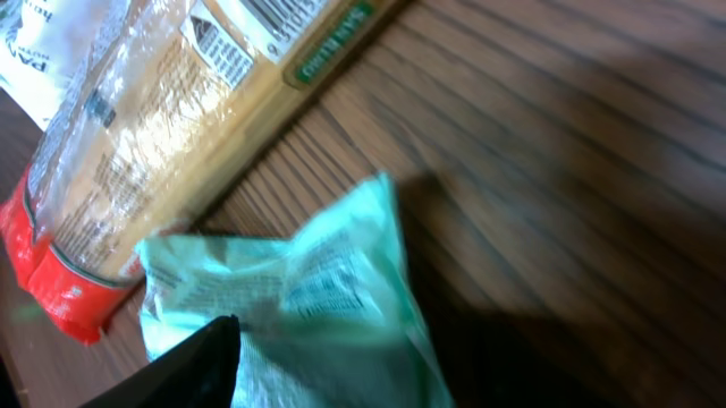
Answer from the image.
In a straight line, how far is the teal packet from the fingertips? Answer in centimeters.
Roughly 1.1 cm.

